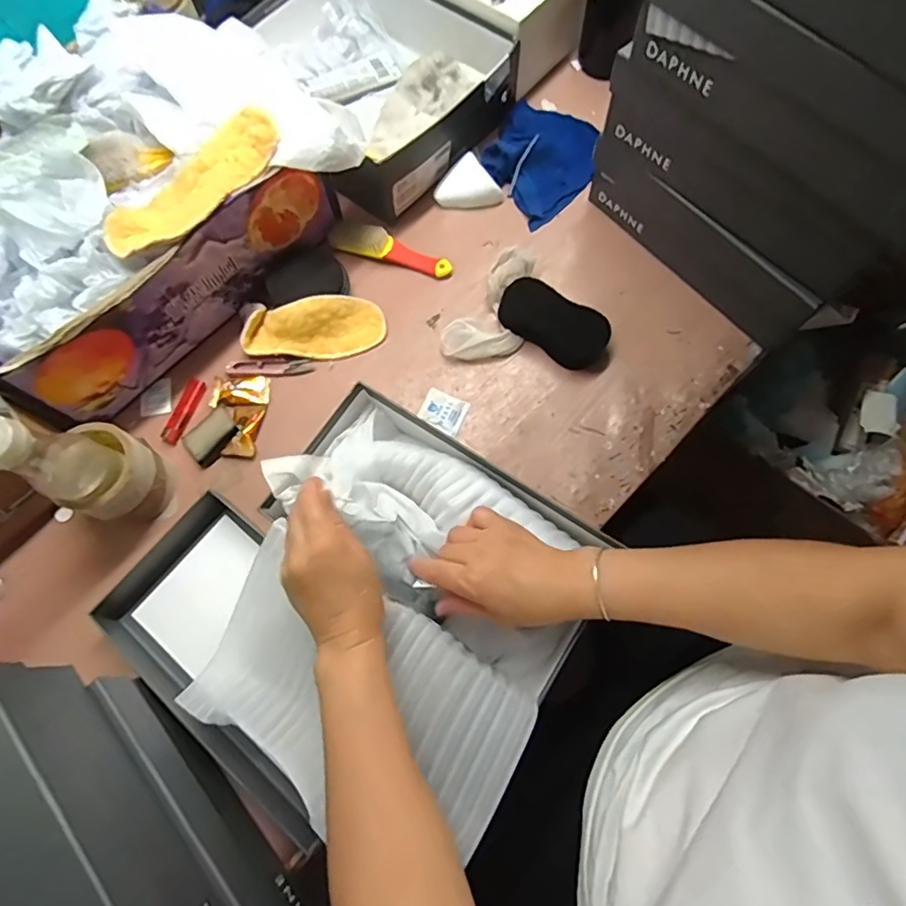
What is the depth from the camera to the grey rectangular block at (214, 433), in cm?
61.4
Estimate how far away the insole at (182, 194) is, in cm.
54.6
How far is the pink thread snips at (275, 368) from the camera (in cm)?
64.7
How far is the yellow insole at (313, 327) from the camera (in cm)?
64.7
